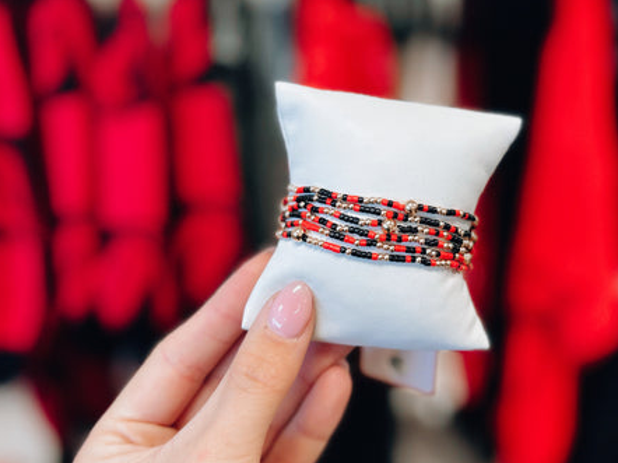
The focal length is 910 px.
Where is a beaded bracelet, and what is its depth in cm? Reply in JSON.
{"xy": [378, 228], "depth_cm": 29.2}
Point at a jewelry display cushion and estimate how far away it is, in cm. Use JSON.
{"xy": [387, 172], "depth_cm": 29.3}
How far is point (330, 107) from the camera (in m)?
0.299
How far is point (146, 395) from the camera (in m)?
0.343
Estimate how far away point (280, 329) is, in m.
0.292
